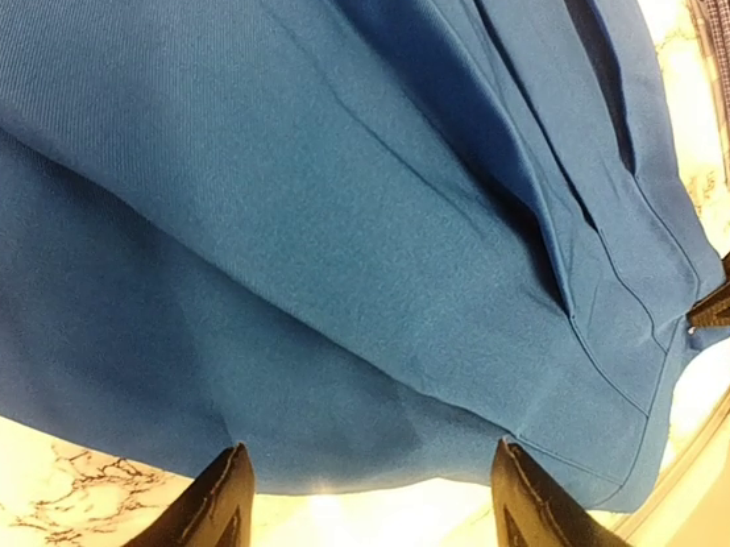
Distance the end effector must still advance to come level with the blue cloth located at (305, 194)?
57 mm more.
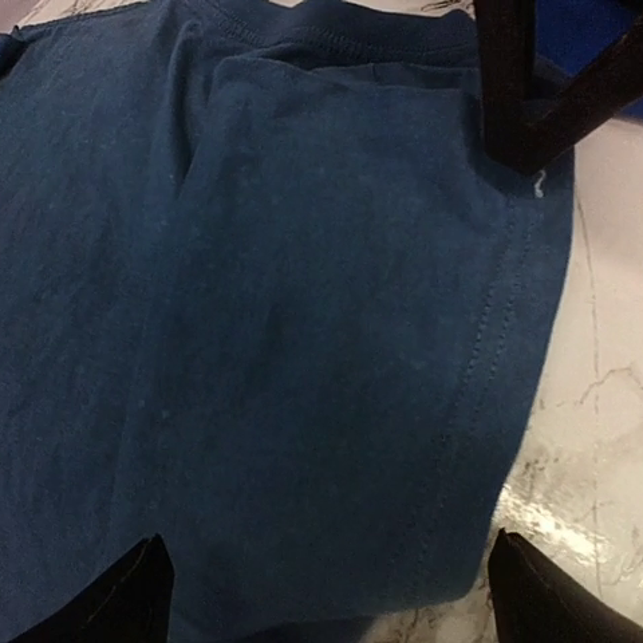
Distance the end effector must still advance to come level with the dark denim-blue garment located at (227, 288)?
64 mm more.
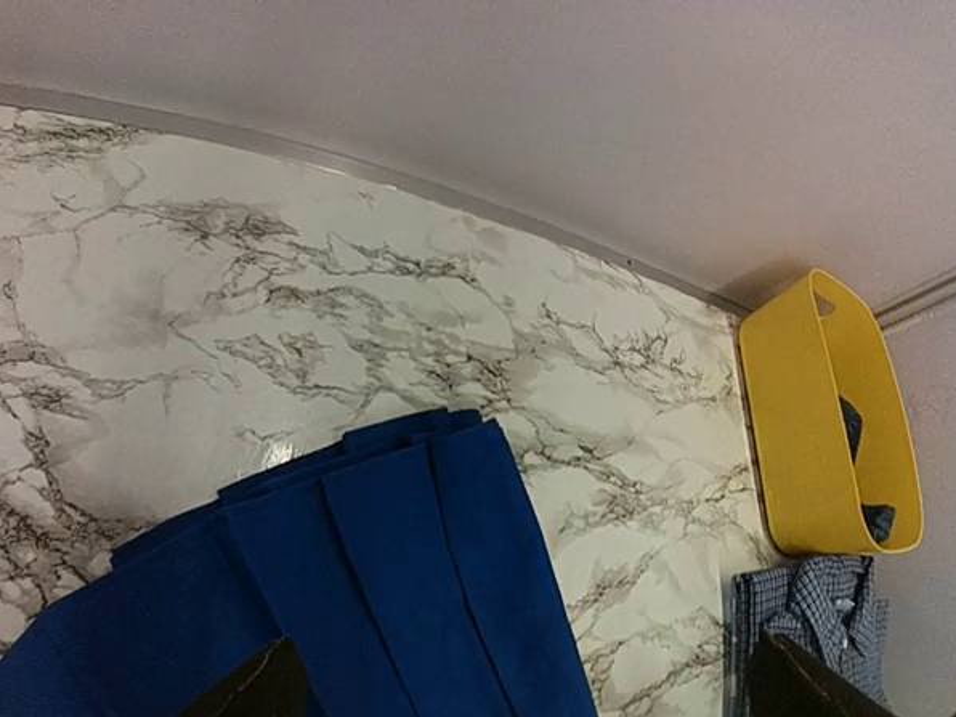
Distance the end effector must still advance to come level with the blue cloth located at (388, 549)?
163 mm more.
